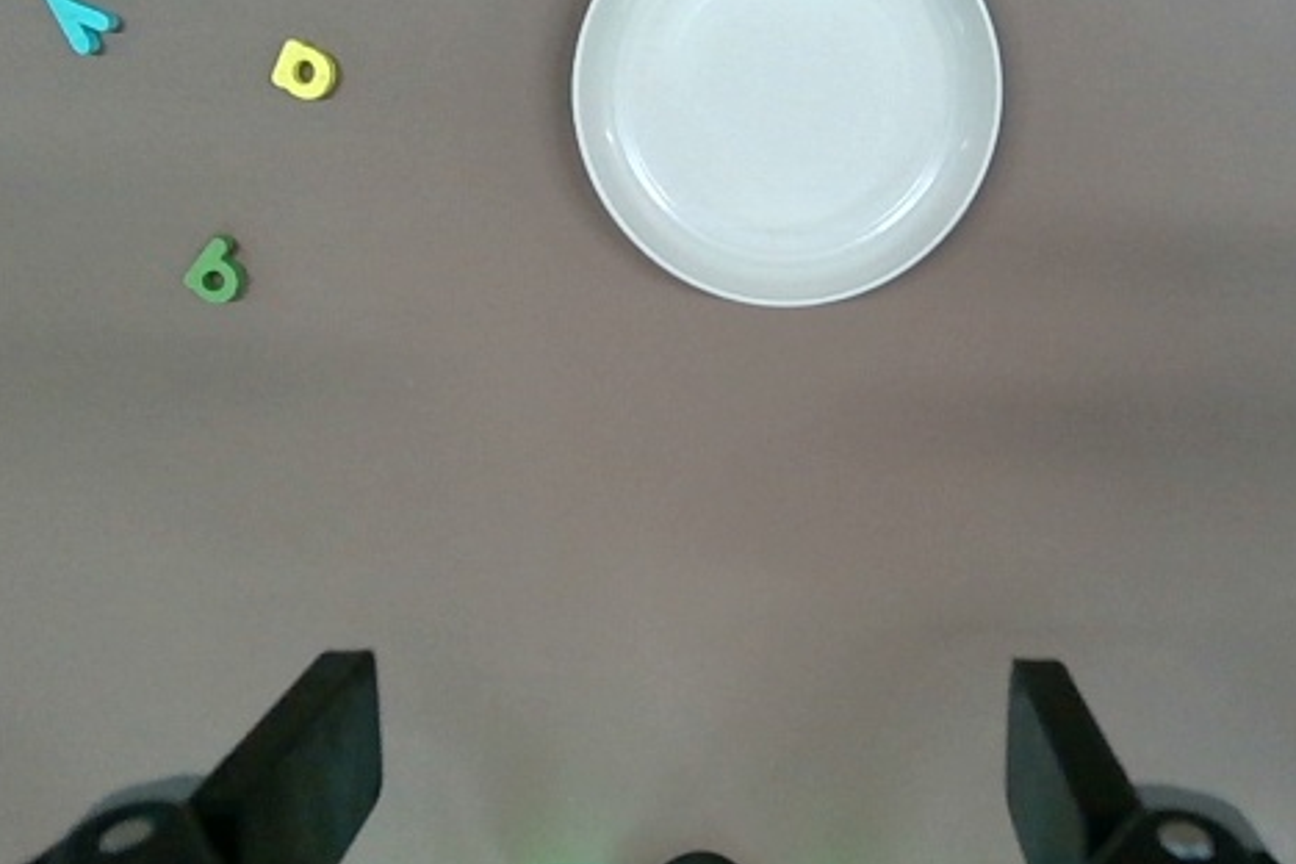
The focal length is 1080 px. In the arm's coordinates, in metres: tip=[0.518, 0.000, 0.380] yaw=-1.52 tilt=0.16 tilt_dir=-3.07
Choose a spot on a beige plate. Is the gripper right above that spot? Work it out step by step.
Beige plate: at (787, 90)
Going straight down, the gripper lands at: (741, 203)
Offset right in the image ≈ 0.023 m
Offset up in the image ≈ 0.055 m
Image right, in the arm's axes = (cos(yaw), sin(yaw)) = (cos(-1.52), sin(-1.52)) = (0.051, -0.999)
Image up, in the arm's axes = (-sin(yaw), cos(yaw)) = (0.999, 0.051)
Move = offset right * image right + offset up * image up = 0.023 * (0.051, -0.999) + 0.055 * (0.999, 0.051) = (0.056, -0.020) m
Goal = tip + move = (0.518, 0.000) + (0.056, -0.020) = (0.574, -0.020) m
Distance to move = sqrt(0.056^2 + (-0.020)^2) = 0.059 m
Lined up (within 0.02 m)? 0.059 >= 0.02, so no
